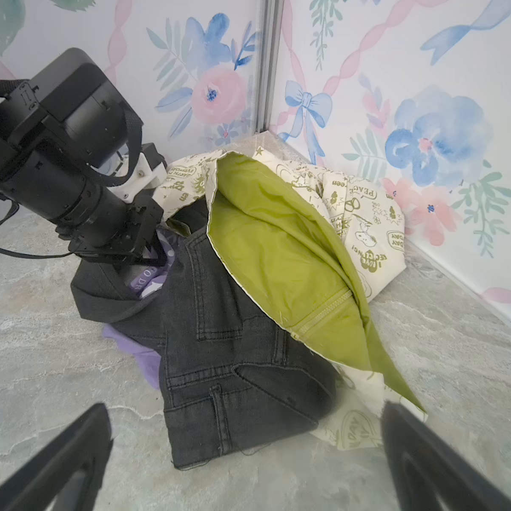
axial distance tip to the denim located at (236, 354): 17.1 cm
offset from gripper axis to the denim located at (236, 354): left by 0.9 cm, then down by 14.2 cm
